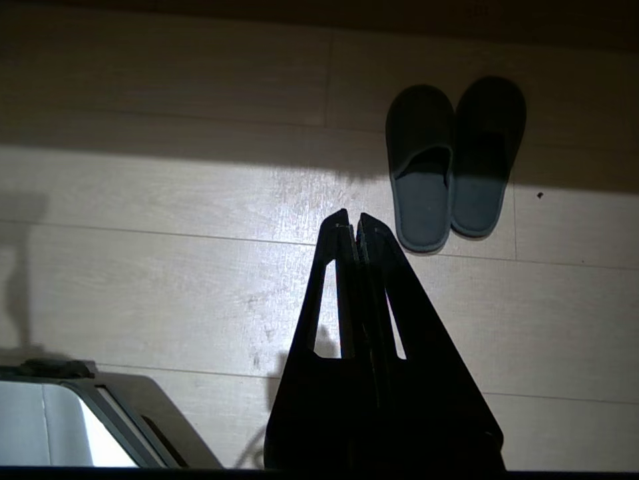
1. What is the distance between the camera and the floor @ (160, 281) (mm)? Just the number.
635
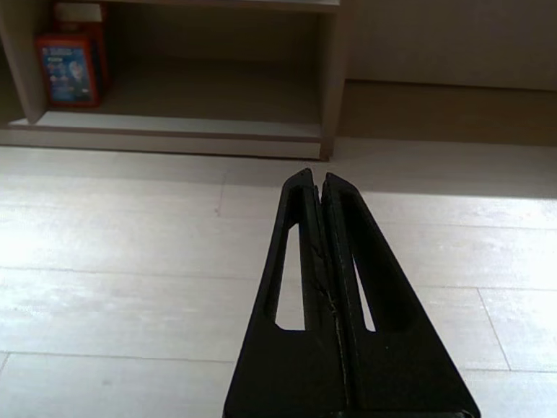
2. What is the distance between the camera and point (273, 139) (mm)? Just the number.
1270
